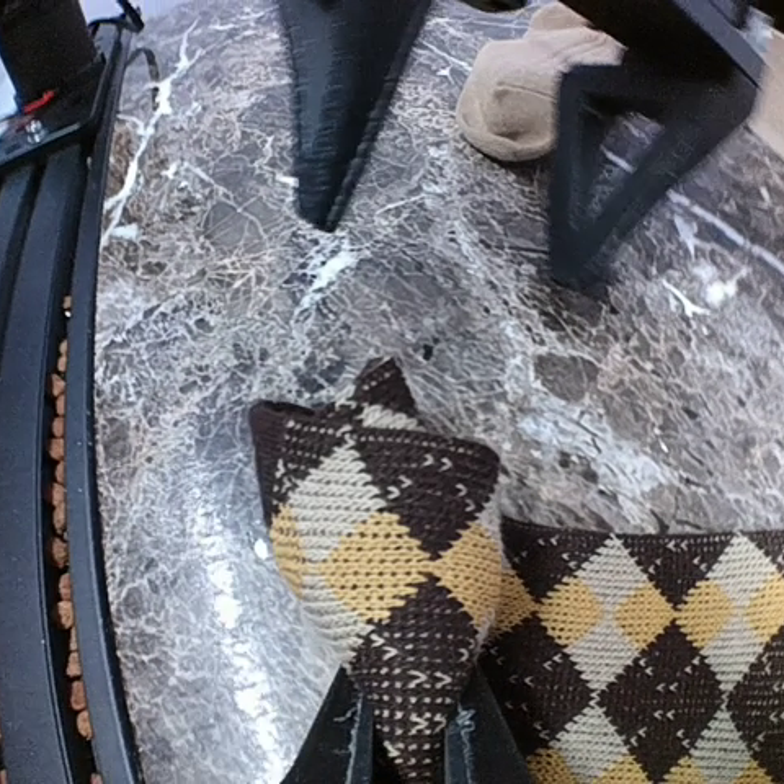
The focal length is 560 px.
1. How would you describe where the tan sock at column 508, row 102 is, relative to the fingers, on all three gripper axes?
right 3.7 centimeters, then up 10.4 centimeters, then forward 15.4 centimeters
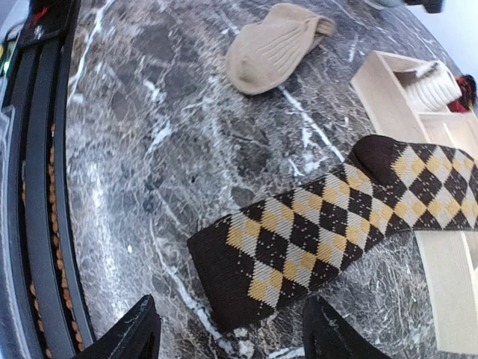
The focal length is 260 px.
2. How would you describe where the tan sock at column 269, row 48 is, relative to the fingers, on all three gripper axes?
right 3.4 centimeters, then up 10.5 centimeters, then forward 18.5 centimeters
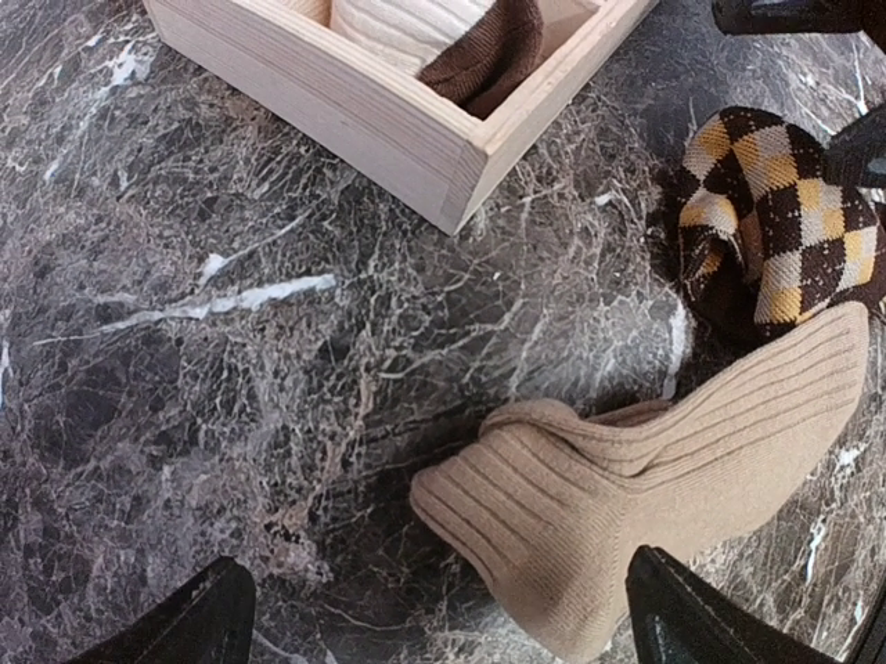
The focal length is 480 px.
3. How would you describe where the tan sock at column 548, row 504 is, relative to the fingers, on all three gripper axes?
right 2.7 centimeters, then up 0.1 centimeters, then forward 2.4 centimeters
